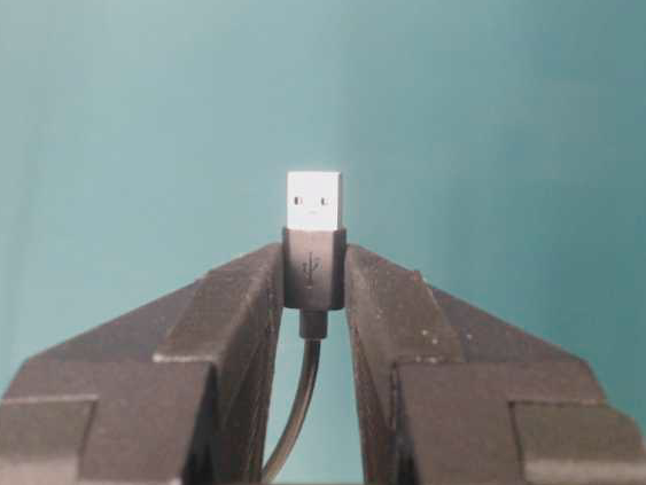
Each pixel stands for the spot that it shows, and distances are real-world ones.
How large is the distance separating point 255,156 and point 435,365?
0.241 m

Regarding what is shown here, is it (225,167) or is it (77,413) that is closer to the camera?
(77,413)

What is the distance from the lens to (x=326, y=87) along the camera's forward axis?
31.9 centimetres

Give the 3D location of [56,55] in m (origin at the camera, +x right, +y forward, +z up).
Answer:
(-0.103, 0.289, 0.072)

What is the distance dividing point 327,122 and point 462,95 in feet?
0.194

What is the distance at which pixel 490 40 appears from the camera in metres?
0.323

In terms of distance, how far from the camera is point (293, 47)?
317 millimetres

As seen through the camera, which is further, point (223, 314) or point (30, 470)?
point (223, 314)

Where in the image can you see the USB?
(314, 224)

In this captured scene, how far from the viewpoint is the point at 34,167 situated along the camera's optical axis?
0.950ft

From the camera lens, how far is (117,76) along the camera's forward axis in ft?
0.974

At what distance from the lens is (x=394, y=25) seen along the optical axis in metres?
0.319

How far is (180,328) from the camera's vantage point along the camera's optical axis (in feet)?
0.305

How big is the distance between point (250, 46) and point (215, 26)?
16 millimetres

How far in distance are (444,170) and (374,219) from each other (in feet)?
0.121

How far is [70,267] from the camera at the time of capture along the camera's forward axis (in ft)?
0.963

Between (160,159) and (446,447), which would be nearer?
(446,447)

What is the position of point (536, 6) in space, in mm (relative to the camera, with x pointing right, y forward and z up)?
(92, 323, 101)
